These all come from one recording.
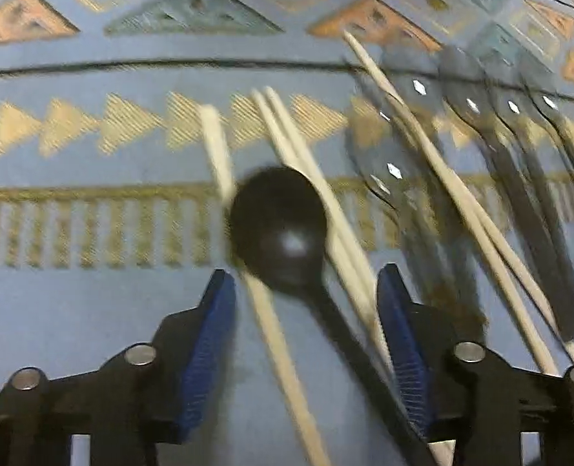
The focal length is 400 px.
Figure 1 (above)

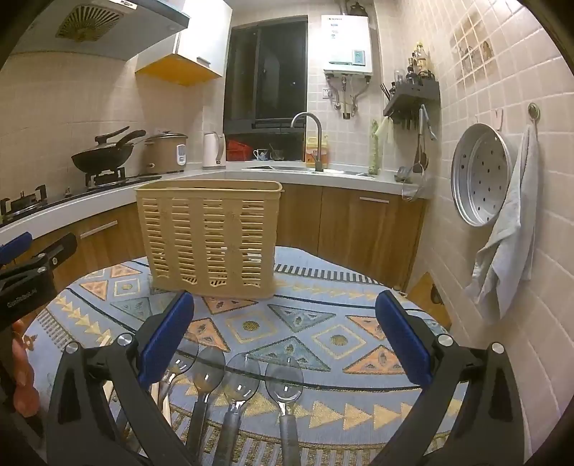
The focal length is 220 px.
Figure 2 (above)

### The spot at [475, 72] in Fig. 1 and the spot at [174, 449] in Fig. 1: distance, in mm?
241 millimetres.

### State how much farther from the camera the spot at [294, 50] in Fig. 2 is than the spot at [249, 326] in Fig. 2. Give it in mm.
1082 millimetres.

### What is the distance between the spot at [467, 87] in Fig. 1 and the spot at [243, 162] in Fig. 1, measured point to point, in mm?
135 millimetres.

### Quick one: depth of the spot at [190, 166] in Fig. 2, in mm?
1414 millimetres.

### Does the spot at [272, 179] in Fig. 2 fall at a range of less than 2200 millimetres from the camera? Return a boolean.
True

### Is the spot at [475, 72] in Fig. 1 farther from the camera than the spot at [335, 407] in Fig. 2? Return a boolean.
True

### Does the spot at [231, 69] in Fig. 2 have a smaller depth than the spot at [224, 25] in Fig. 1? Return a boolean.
False

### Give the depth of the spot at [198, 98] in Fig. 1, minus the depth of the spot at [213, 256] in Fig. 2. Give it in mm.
-100 millimetres.

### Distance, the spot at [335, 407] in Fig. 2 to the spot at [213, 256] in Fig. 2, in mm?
214 millimetres.

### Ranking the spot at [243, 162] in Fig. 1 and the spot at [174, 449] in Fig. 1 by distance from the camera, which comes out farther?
The spot at [243, 162] in Fig. 1.

